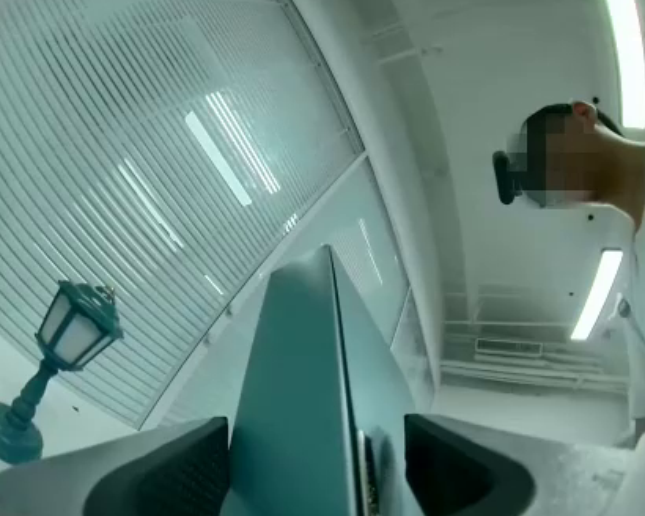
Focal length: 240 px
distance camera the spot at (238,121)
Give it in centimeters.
Roughly 67.5 centimeters from the viewpoint.
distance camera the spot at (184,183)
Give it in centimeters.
Roughly 53.3 centimeters from the viewpoint.
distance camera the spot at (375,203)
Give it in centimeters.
Roughly 138.3 centimeters from the viewpoint.
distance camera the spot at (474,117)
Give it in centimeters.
Roughly 164.3 centimeters from the viewpoint.
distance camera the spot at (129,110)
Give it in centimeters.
Roughly 42.2 centimeters from the viewpoint.
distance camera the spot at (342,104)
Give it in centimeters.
Roughly 119.1 centimeters from the viewpoint.
